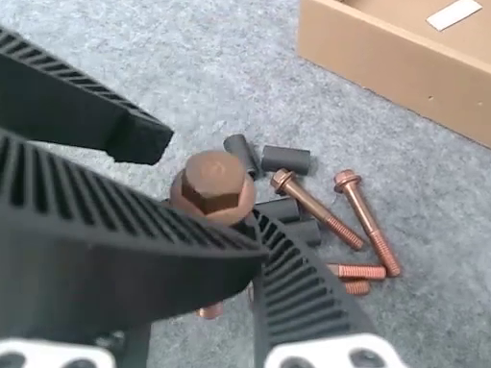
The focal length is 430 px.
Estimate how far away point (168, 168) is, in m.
0.333
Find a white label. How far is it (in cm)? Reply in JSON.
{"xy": [465, 6], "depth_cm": 39.5}
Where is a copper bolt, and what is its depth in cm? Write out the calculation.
Pixel: (283, 183)
Opposite edges: (275, 173), (353, 248)
Span in the image = sqrt((353 - 275)^2 + (248 - 173)^2) = 108 px
Real span ≈ 7.1 cm
Depth = focal length * real span / span in the image = 430 * 7.1 / 108 = 28.3 cm
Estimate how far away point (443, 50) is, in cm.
28.5
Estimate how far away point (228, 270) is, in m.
0.093
